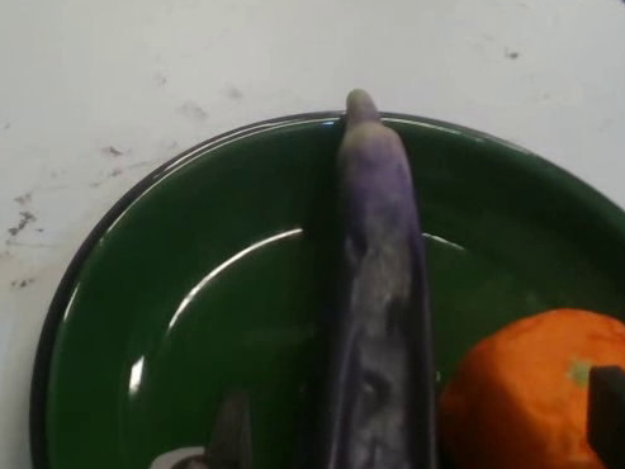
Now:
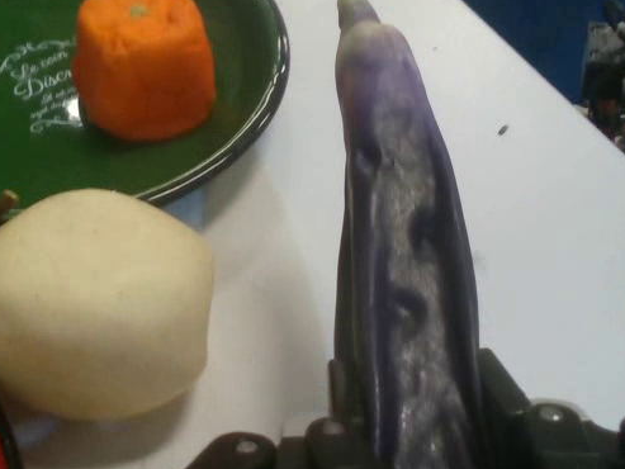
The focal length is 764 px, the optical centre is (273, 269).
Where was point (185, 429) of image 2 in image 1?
out of view
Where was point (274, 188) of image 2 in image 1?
out of view
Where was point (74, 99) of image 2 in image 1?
hidden
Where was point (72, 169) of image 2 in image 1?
out of view
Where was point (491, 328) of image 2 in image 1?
out of view
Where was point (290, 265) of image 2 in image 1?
out of view
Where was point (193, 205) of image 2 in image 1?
out of view
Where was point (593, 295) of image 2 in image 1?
out of view
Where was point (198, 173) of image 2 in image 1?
out of view
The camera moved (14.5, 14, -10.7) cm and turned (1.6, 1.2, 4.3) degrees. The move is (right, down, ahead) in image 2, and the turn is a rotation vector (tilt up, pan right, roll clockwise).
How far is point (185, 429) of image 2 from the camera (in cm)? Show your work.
Match in image 1: out of view, so can't triangulate
Depth ≈ 27.1 cm
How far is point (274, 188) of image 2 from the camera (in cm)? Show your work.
Match in image 1: out of view, so can't triangulate
Depth ≈ 34.3 cm
